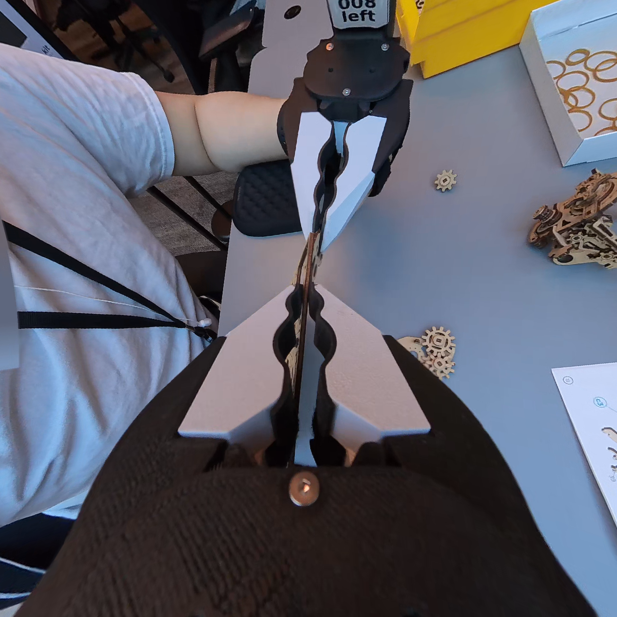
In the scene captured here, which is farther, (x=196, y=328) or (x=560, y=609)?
(x=196, y=328)

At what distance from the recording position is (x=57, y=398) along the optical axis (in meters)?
0.234

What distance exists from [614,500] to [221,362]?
0.972 feet

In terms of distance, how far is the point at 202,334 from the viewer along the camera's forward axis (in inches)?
14.81

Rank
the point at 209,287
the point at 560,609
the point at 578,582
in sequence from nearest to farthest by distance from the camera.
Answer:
the point at 560,609
the point at 578,582
the point at 209,287

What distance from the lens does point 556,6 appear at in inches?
10.93

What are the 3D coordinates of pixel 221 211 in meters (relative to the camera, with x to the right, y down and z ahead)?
(-0.436, -0.482, 1.292)

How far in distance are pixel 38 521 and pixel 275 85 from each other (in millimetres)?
809

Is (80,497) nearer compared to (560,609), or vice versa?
(560,609)

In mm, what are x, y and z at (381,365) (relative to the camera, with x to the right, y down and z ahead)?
(23, 18, 83)

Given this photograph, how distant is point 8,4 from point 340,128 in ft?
2.570

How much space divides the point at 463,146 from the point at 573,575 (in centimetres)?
40.2

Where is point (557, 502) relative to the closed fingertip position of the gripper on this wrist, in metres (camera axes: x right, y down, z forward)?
(0.193, 0.163, 0.047)

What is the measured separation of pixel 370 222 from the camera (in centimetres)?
31.6

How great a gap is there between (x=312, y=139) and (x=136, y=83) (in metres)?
0.301

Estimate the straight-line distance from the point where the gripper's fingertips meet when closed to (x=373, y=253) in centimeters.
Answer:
17.8

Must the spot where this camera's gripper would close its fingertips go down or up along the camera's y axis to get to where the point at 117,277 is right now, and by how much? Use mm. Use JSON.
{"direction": "up", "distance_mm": 23}

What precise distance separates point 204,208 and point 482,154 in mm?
1482

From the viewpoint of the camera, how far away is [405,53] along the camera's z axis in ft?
0.597

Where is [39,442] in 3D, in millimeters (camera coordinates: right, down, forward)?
(-233, 116, 224)

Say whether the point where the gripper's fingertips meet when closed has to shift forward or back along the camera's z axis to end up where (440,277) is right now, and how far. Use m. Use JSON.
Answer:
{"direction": "forward", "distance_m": 0.120}

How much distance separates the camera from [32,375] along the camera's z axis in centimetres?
22.2

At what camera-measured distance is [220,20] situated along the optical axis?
879 millimetres

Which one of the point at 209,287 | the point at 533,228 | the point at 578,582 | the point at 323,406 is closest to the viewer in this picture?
the point at 323,406

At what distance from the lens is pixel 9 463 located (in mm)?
207

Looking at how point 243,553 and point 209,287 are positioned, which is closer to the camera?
point 243,553

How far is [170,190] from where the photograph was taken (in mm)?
1613
